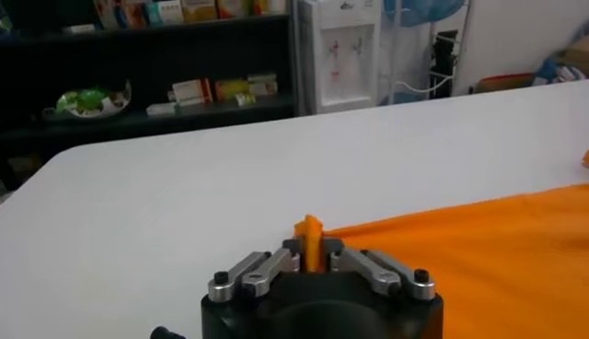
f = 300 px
- how far away is the point at x=134, y=21 from the camera in this shot
I need it in cm.
- around 134.3 cm
- Tell me how much more distant the point at x=331, y=52 is than the point at x=149, y=188. I need it in cm.
- around 101.0 cm
- Could you check if the point at x=156, y=172 is closer to the camera than 10 cm? Write 1 for yes and 0 for no.
- 0
- Which is further into the scene, the point at x=529, y=242 or the point at x=86, y=226?
- the point at x=86, y=226
- Depth estimate for the point at x=550, y=239, please. I need it in cm.
- around 20.9 cm
- What's the straight distance from the point at x=529, y=242 over to the point at x=134, y=21 (cm)?
- around 161.4 cm
